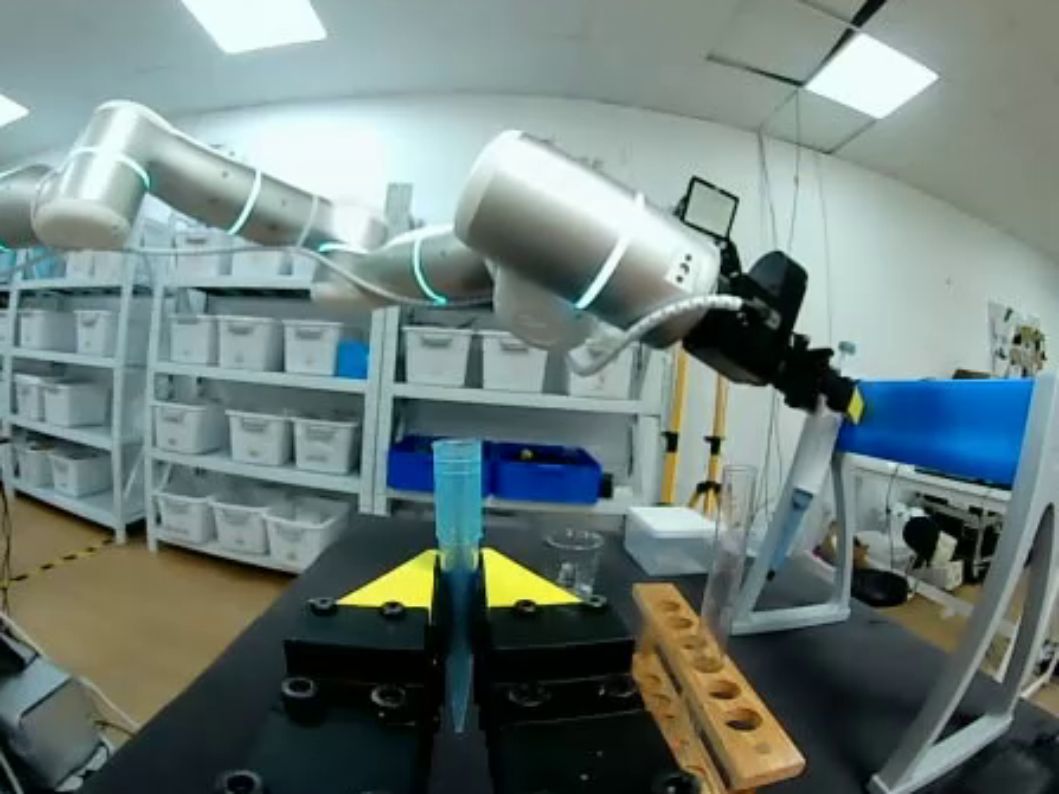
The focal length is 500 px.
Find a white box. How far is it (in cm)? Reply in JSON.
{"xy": [434, 351], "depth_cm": 202.4}
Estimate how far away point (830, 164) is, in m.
2.393
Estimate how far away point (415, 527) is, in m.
0.781
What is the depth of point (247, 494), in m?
2.303
